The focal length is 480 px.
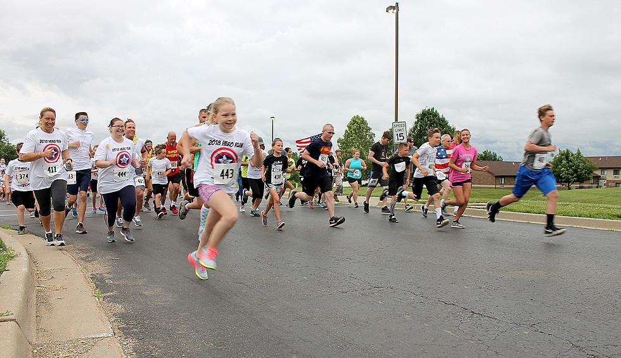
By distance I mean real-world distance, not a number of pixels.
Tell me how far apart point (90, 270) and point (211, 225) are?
158 centimetres

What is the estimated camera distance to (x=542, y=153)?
7.58 m

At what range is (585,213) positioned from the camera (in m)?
10.2

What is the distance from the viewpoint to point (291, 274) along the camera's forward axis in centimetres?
513

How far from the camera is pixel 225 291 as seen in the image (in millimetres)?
4453

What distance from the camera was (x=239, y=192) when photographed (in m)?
16.9

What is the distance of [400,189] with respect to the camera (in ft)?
36.9

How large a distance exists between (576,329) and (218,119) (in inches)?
148

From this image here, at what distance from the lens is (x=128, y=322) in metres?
3.59

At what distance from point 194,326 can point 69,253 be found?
3811 mm

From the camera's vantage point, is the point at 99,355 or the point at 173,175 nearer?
the point at 99,355

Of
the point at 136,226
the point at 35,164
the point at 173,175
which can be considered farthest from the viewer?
the point at 173,175

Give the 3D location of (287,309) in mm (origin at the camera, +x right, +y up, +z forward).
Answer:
(-188, -1058, 3877)

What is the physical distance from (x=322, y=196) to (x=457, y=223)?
7982 millimetres

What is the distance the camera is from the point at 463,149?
9.12 meters

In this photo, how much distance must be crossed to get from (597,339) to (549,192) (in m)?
4.80

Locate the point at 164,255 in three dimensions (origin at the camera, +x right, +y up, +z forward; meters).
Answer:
(-1.93, -1.01, 6.32)

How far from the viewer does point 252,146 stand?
539 cm

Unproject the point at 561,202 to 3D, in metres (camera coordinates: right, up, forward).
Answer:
(7.45, -0.70, 14.18)

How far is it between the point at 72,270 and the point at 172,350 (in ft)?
9.04

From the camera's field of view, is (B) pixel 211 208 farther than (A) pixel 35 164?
No

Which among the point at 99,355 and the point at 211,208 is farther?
the point at 211,208

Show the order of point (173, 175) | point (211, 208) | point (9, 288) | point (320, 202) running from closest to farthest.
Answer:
point (9, 288) → point (211, 208) → point (173, 175) → point (320, 202)
